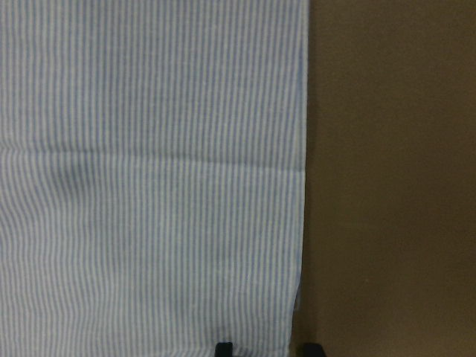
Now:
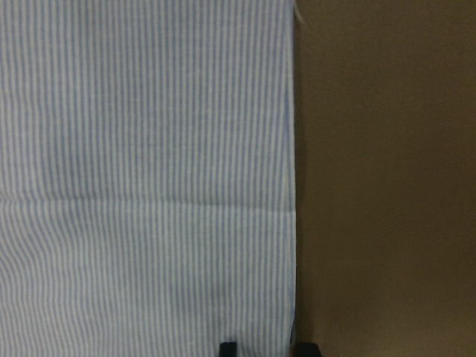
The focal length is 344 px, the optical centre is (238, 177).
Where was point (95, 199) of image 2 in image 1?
[105, 153]
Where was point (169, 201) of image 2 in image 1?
[179, 158]
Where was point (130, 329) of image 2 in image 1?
[132, 290]
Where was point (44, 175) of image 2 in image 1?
[55, 126]
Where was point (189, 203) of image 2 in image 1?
[199, 160]
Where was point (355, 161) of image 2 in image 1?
[366, 122]
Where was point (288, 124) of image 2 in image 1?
[301, 82]
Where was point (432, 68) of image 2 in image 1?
[444, 31]
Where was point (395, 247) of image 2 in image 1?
[403, 211]
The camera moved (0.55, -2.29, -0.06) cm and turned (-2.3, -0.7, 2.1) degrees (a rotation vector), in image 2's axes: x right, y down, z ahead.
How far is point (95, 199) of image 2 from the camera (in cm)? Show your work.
Match in image 1: (105, 153)
Lens distortion: small
With the camera's turn undone = (105, 153) rotated by (2.3, 0.7, -2.1) degrees = (108, 144)
Parallax in y = 144 - 199 = -55 px
Pixels from centre = 144 - 177 = -33 px
Depth = (focal length * move down - pixels from centre * move ahead) / parallax = (344 * (-2.29) - (-33) * (-0.06)) / (-55) = (-787.76 - 1.98) / (-55) = -789.74 / (-55) = 14.4 cm
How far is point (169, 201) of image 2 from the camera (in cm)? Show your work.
Match in image 1: (179, 158)
Lens distortion: small
With the camera's turn undone = (179, 158) rotated by (2.3, 0.7, -2.1) degrees = (182, 146)
Parallax in y = 146 - 201 = -55 px
Pixels from centre = 146 - 177 = -31 px
Depth = (focal length * move down - pixels from centre * move ahead) / parallax = (344 * (-2.29) - (-31) * (-0.06)) / (-55) = (-787.76 - 1.86) / (-55) = -789.62 / (-55) = 14.4 cm
